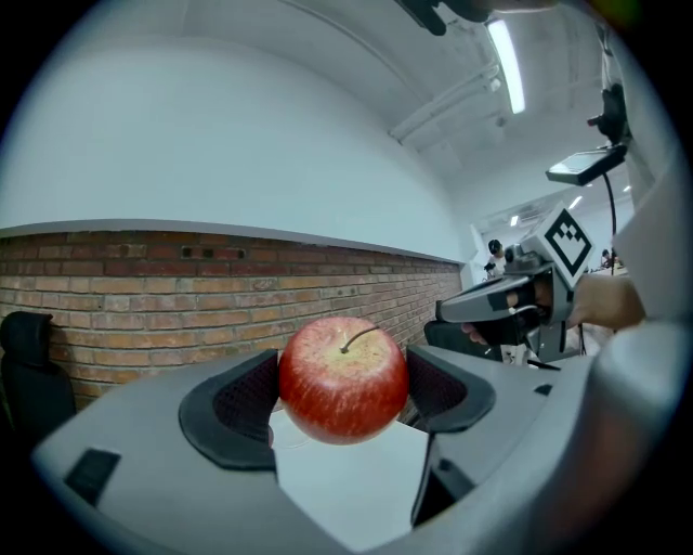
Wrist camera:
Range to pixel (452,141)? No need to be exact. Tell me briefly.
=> Roughly 186 cm.
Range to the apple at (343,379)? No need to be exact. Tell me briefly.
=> Roughly 6 cm.
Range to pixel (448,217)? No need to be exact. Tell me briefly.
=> Roughly 213 cm.
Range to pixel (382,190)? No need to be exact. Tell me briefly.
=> Roughly 101 cm.
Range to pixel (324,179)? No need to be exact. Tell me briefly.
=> Roughly 69 cm.
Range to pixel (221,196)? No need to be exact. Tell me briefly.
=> Roughly 40 cm.
